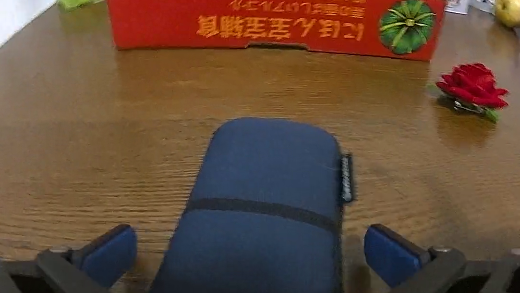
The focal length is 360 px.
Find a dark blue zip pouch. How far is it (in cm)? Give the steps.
Location: (267, 184)
Endpoints: (180, 218), (341, 232)
Size in the image = √((341 - 180)² + (232 - 218)²) = 162 px
Actual size ≈ 6.7 cm
Depth = focal length × actual size / size in the image = 360 × 6.7 / 162 = 14.9 cm
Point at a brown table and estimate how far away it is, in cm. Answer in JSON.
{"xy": [61, 126], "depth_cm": 23.5}
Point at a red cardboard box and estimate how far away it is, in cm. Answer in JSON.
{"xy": [277, 20], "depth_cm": 31.4}
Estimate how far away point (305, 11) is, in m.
0.31
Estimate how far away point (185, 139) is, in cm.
22.5
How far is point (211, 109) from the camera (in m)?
0.25
